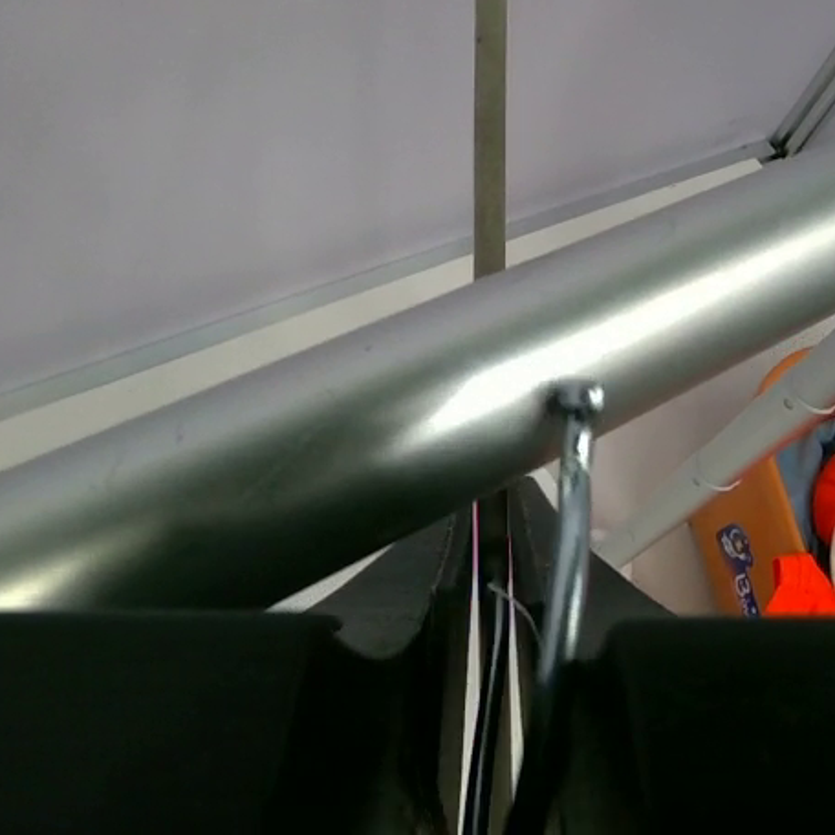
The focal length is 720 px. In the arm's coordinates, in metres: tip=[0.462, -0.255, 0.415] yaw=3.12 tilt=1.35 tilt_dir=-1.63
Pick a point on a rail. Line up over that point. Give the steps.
Rail: pixel (685, 304)
Where the gripper would land: (495, 494)
Offset right in the image ~ 0.013 m
Offset up in the image ~ 0.002 m
Image right, in the arm's axes = (cos(yaw), sin(yaw)) = (cos(3.12), sin(3.12)) = (-1.000, 0.022)
Image up, in the arm's axes = (-sin(yaw), cos(yaw)) = (-0.022, -1.000)
Move = offset right * image right + offset up * image up = 0.013 * (-1.000, 0.022) + 0.002 * (-0.022, -1.000) = (-0.013, -0.002) m
New position = tip + move = (0.462, -0.255) + (-0.013, -0.002) = (0.449, -0.257) m
Distance to move = sqrt((-0.013)**2 + (-0.002)**2) = 0.013 m
Lined up before the move (within 0.02 m)? 0.013 < 0.02, so yes
